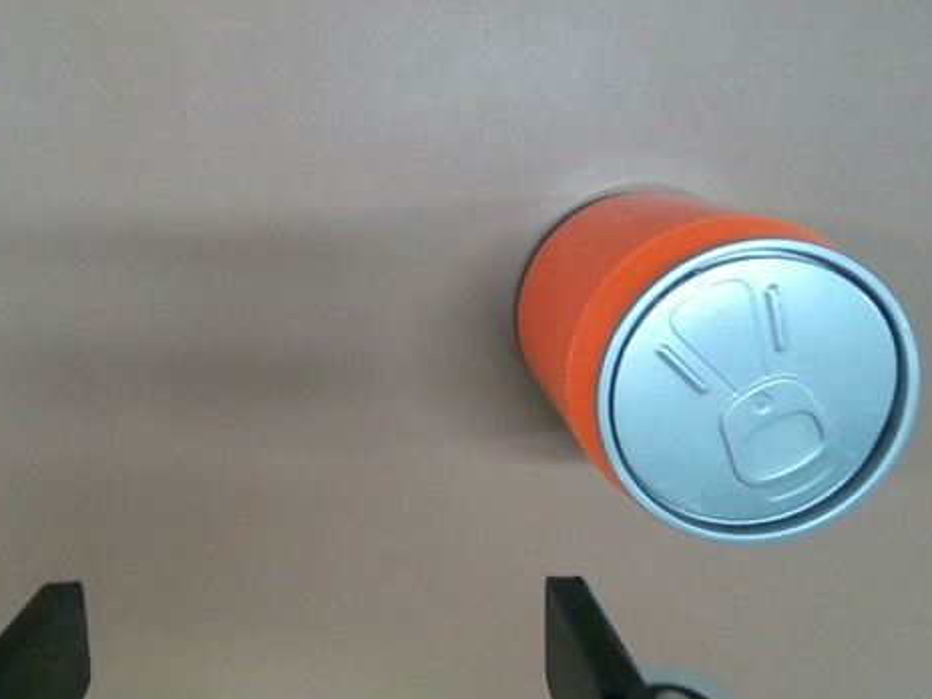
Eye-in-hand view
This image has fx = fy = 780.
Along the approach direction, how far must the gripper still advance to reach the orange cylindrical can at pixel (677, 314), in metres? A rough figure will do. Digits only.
0.23
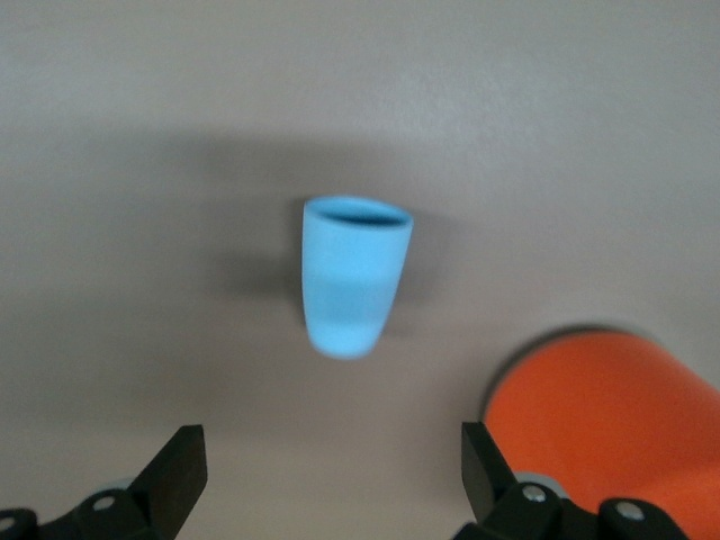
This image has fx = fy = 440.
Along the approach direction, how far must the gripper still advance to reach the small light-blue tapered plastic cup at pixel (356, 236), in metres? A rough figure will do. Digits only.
0.12
